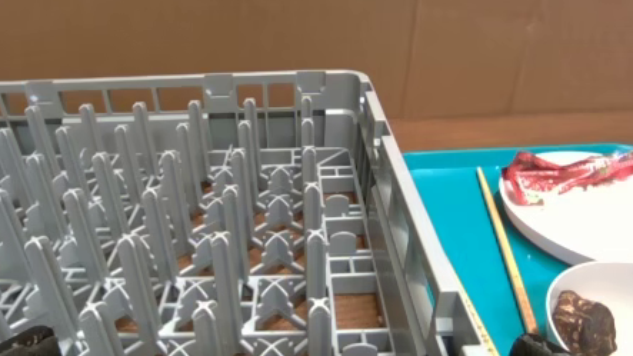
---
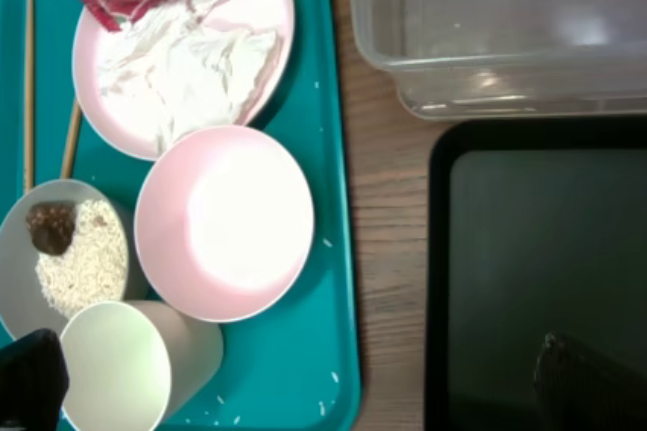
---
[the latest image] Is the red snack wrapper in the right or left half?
left

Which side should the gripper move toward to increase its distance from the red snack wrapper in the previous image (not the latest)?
left

